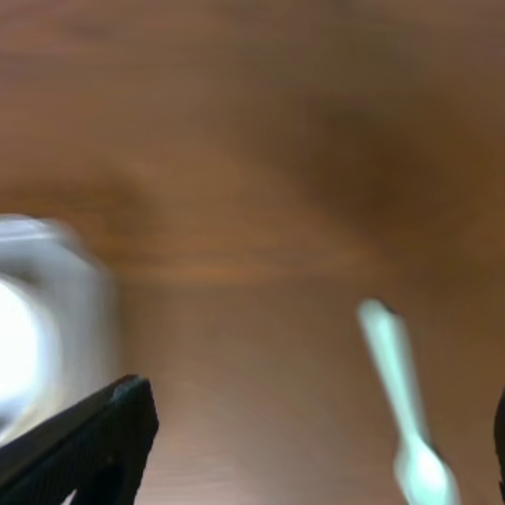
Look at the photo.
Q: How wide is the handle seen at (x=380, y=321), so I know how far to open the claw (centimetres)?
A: ~2.7 centimetres
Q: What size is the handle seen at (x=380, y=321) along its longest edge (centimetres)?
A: ~10.8 centimetres
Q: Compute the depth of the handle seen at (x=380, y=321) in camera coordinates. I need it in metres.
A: ~0.352 metres
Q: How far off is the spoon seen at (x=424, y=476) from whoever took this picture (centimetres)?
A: ~32.6 centimetres
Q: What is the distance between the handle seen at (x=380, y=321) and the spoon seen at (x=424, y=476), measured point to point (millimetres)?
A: ~114 millimetres
